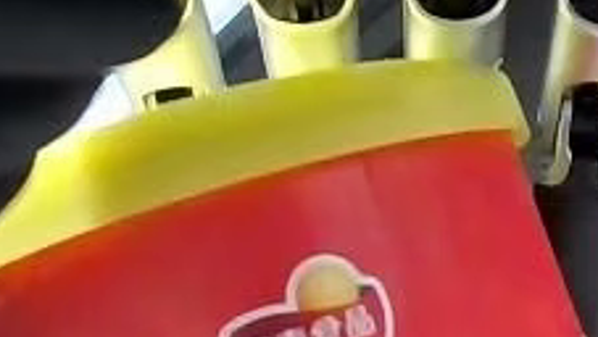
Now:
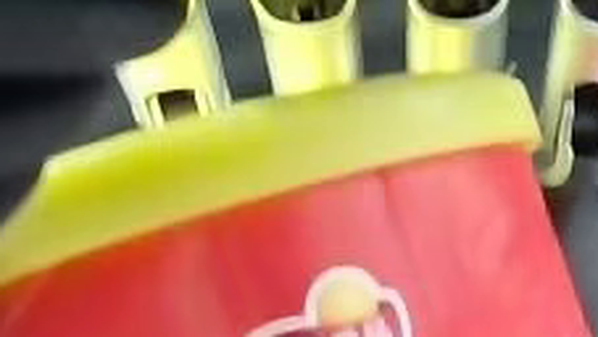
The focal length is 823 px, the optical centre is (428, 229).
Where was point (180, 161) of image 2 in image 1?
moved
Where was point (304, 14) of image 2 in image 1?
on the gripper
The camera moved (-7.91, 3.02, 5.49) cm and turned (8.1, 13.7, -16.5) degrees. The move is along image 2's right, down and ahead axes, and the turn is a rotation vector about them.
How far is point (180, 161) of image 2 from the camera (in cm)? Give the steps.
In image 1: it moved, so can't triangulate
Depth by eye ≈ 9.5 cm
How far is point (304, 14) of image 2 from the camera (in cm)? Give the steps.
In image 1: it moves with the camera, so can't triangulate
Depth by eye ≈ 12.5 cm
